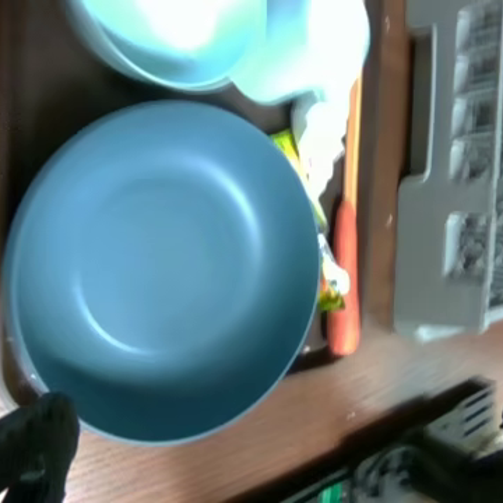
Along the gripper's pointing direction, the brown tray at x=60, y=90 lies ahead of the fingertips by 0.203 m.
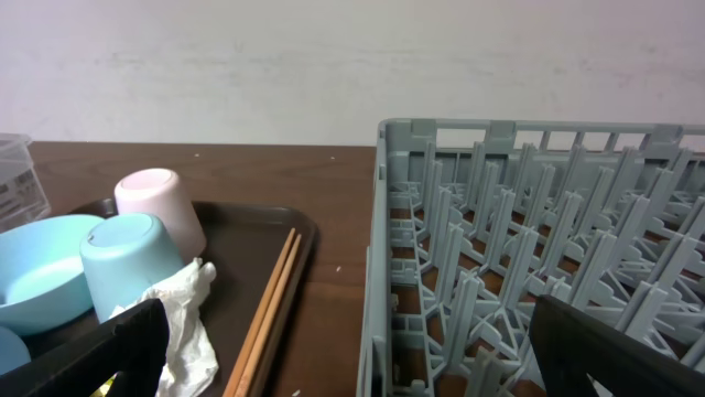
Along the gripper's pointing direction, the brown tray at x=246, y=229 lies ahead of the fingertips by 0.281 m.
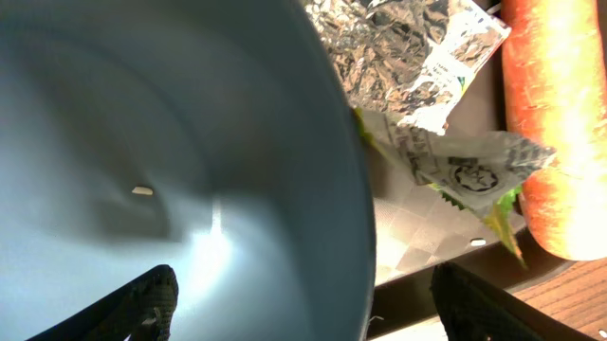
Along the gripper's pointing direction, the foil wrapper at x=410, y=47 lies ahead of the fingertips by 0.030 m.
